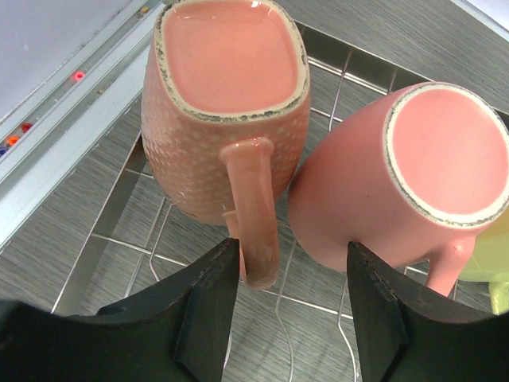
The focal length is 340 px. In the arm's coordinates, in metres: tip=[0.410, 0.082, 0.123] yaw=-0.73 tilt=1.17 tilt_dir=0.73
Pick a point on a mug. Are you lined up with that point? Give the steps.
Mug: pixel (404, 182)
Where the gripper would land if lowered straight down: (255, 257)
Error right in the image ≈ 0.028 m
Error up in the image ≈ 0.010 m
Image right, in the arm's axes = (cos(yaw), sin(yaw)) = (cos(-0.73), sin(-0.73)) = (0.745, -0.667)
Image up, in the arm's axes = (-sin(yaw), cos(yaw)) = (0.667, 0.745)
Move = error right · image right + error up · image up = 0.028 · (0.745, -0.667) + 0.010 · (0.667, 0.745) = (0.028, -0.011) m
New position = tip + move = (0.410, 0.082) + (0.028, -0.011) = (0.438, 0.071) m
Distance to move = √(0.028² + (-0.011)²) = 0.030 m
Lined up (within 0.02 m)? 0.030 ≥ 0.02, so no
